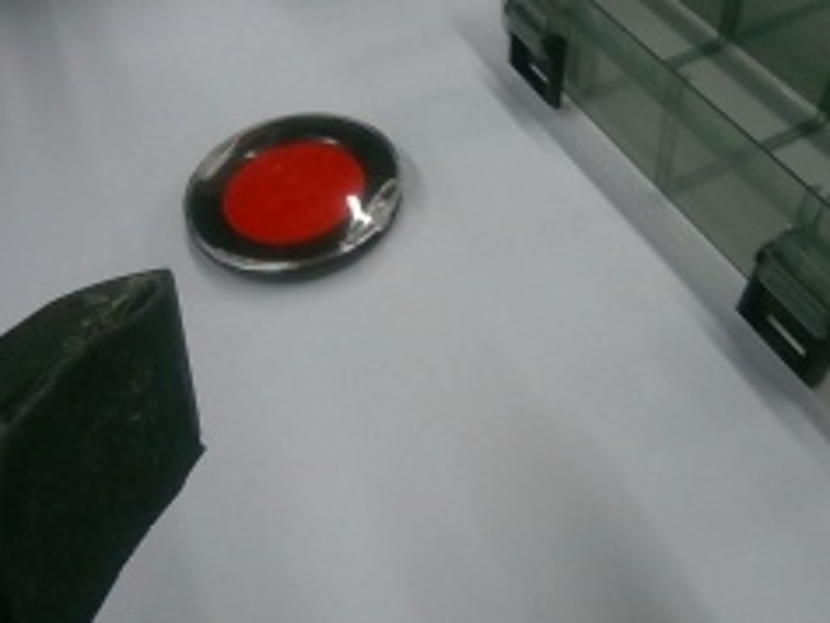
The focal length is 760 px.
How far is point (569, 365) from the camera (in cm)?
18.6
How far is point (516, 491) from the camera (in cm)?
16.7
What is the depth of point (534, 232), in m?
0.211
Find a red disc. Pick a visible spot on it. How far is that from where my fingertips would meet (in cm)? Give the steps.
Where the fingertips would meet: at (573, 352), depth ≈ 11.2 cm
Red disc: at (288, 190), depth ≈ 21.7 cm
Forward = object depth - fingertip depth = 21.7 - 11.2 = 10.5 cm
Right of the fingertips ≈ -7.3 cm
Down from the fingertips ≈ -4.0 cm
Distance = √(forward² + right² + down²) = √(10.5² + (-7.3)² + (-4.0)²) = 13.4 cm
